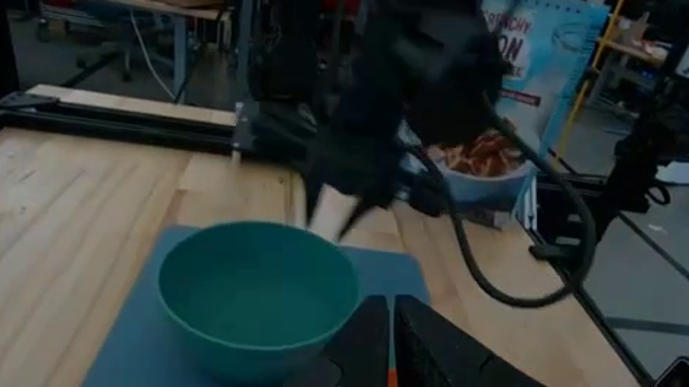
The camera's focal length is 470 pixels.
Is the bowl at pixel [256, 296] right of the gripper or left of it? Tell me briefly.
Left, judging by the image.
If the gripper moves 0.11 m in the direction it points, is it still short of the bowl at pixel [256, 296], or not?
yes
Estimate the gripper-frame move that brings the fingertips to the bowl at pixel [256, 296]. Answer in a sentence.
The gripper should go 0.097 m left, 0.132 m down and 0.271 m forward.
